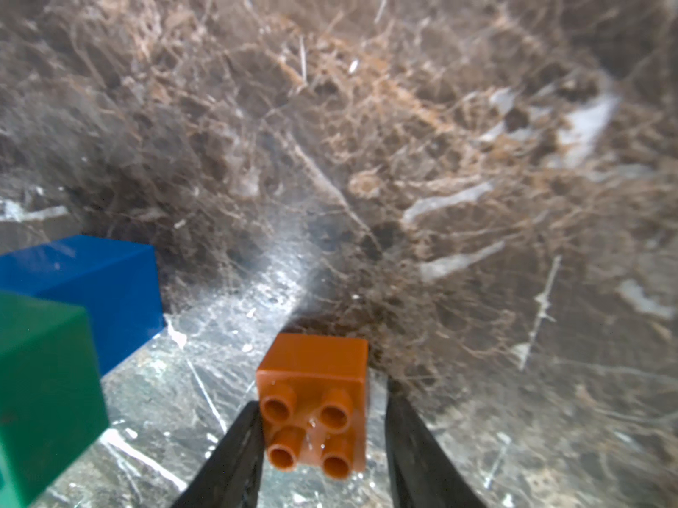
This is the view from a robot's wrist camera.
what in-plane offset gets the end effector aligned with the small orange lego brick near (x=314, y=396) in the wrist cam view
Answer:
left: 0.4 cm and up: 1.8 cm
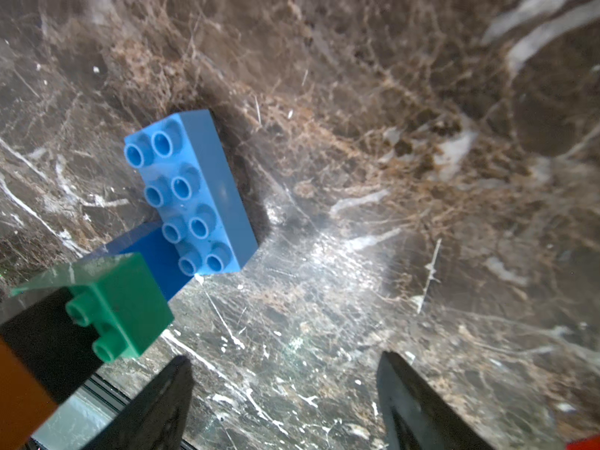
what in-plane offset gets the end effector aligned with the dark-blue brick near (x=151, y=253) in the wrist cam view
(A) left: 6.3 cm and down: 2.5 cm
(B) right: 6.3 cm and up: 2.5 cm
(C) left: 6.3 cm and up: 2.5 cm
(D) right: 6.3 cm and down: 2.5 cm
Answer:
C
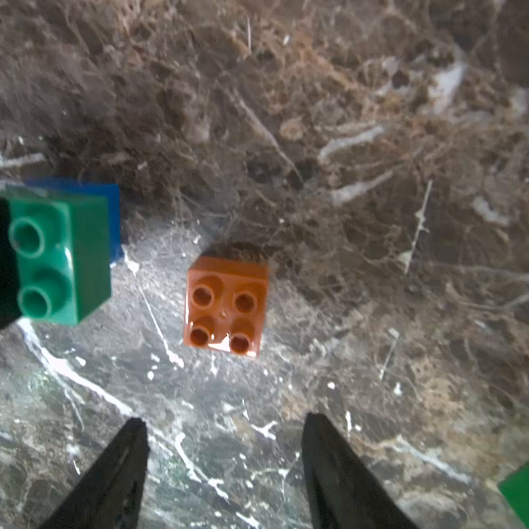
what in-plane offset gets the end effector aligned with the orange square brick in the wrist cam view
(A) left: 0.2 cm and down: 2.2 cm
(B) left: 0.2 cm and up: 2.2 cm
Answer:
B
